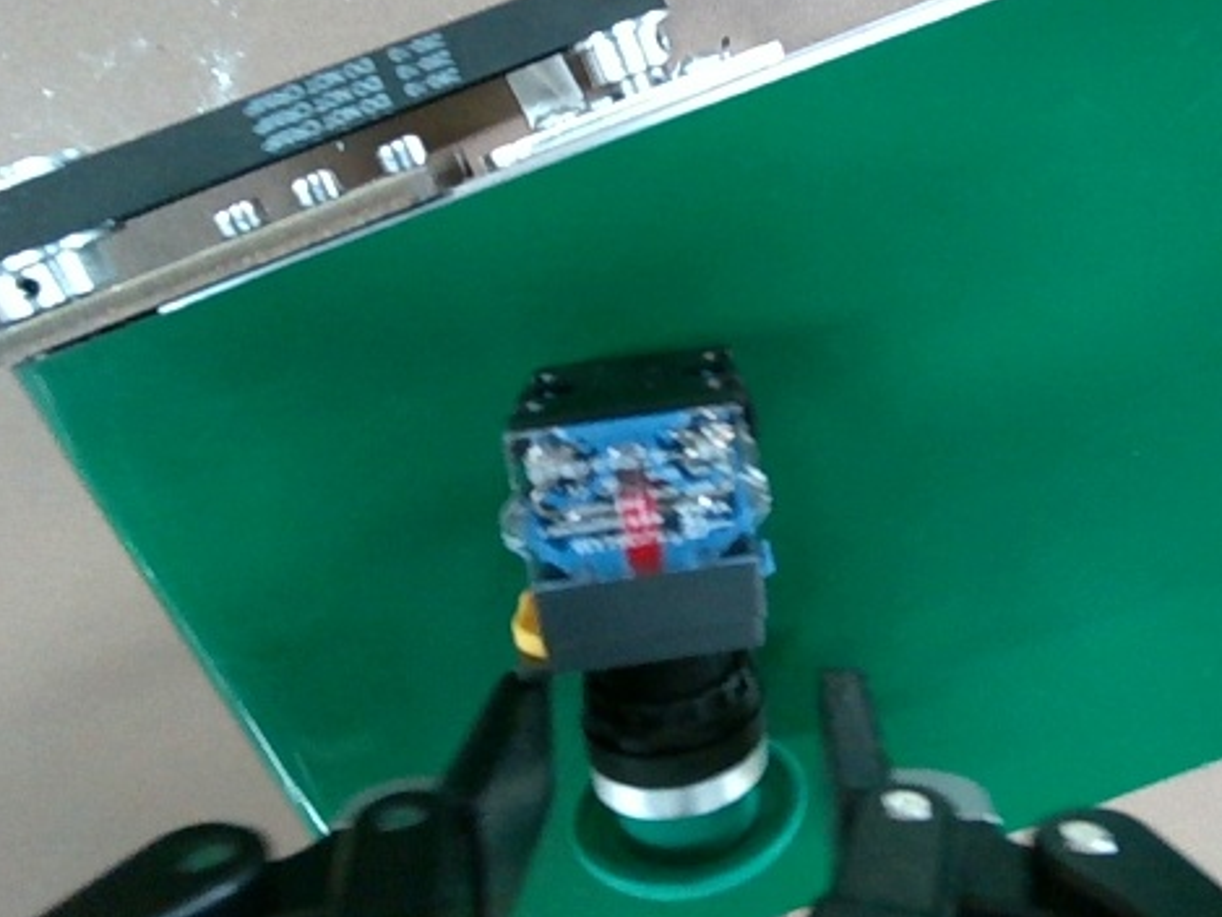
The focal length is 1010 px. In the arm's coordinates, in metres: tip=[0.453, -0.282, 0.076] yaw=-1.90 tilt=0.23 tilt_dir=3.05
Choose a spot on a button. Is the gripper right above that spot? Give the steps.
Button: pixel (637, 504)
Going straight down, the gripper lands at: (684, 726)
Error right in the picture ~ -0.005 m
Error up in the picture ~ 0.046 m
Picture right, in the arm's axes = (cos(yaw), sin(yaw)) = (cos(-1.90), sin(-1.90)) = (-0.323, -0.946)
Picture up, in the arm's axes = (-sin(yaw), cos(yaw)) = (0.946, -0.323)
Move = error right * picture right + error up * picture up = -0.005 * (-0.323, -0.946) + 0.046 * (0.946, -0.323) = (0.045, -0.010) m
New position = tip + move = (0.453, -0.282) + (0.045, -0.010) = (0.498, -0.292) m
Distance to move = sqrt(0.045**2 + (-0.010)**2) = 0.046 m
Lined up (within 0.02 m)? 0.046 >= 0.02, so no
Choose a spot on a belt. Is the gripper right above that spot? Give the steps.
Belt: pixel (332, 100)
Going straight down, the gripper lands at: (684, 726)
Error right in the picture ~ -0.054 m
Error up in the picture ~ 0.098 m
Picture right, in the arm's axes = (cos(yaw), sin(yaw)) = (cos(-1.90), sin(-1.90)) = (-0.323, -0.946)
Picture up, in the arm's axes = (-sin(yaw), cos(yaw)) = (0.946, -0.323)
Move = error right * picture right + error up * picture up = -0.054 * (-0.323, -0.946) + 0.098 * (0.946, -0.323) = (0.110, 0.019) m
New position = tip + move = (0.453, -0.282) + (0.110, 0.019) = (0.563, -0.263) m
Distance to move = sqrt(0.110**2 + 0.019**2) = 0.112 m
Lined up (within 0.02 m)? 0.112 >= 0.02, so no
